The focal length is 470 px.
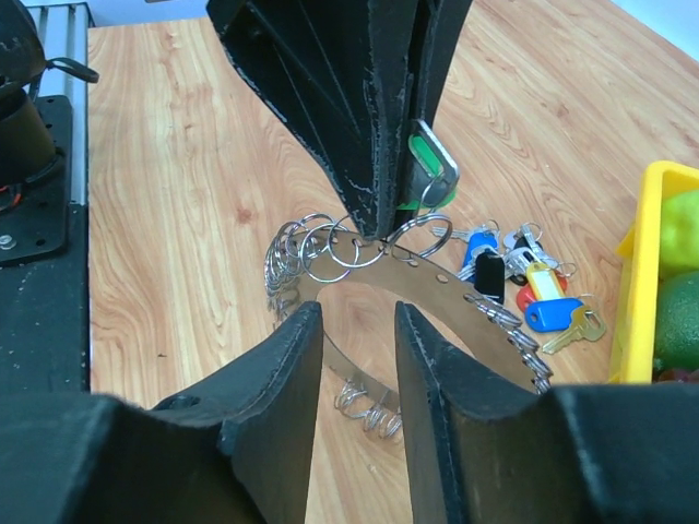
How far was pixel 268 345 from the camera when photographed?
10.6 cm

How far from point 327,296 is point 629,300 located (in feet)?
0.632

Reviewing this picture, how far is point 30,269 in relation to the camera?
0.333m

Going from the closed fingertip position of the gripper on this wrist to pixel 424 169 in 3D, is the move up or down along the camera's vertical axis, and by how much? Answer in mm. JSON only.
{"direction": "up", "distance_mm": 43}

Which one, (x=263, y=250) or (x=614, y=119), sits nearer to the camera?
(x=263, y=250)

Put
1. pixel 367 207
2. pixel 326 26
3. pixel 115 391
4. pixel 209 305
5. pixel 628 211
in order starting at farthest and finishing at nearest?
1. pixel 628 211
2. pixel 209 305
3. pixel 115 391
4. pixel 367 207
5. pixel 326 26

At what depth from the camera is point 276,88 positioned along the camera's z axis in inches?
5.75

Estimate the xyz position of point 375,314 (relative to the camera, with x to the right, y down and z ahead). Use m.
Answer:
(0.018, 0.037, 0.326)

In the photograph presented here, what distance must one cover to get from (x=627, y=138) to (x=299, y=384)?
1.625 ft

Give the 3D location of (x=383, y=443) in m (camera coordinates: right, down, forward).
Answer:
(0.020, 0.106, 0.272)

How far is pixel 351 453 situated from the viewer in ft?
0.879

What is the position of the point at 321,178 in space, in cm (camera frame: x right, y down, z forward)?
(-2.4, -7.2, 40.6)

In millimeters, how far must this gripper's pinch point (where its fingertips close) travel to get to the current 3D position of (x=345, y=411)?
151

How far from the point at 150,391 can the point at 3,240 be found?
0.531 feet

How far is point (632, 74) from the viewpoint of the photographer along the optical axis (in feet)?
1.778

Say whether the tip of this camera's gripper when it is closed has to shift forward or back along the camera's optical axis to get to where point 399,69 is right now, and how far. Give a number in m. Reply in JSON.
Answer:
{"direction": "back", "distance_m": 0.034}

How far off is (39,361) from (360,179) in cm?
25.8

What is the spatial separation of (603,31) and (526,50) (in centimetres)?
13.7

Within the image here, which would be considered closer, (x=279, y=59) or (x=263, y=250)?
(x=279, y=59)

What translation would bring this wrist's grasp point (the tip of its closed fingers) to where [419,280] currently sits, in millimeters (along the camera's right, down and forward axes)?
(26, -11, 12)

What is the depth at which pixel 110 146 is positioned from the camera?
0.421 meters

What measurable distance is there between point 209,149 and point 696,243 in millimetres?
388

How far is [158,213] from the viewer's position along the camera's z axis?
1.229ft

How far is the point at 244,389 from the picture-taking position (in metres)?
0.081

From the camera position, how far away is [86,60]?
1.663ft

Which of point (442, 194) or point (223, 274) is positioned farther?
point (223, 274)

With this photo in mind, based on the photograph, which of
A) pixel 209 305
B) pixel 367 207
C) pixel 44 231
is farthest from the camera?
pixel 44 231
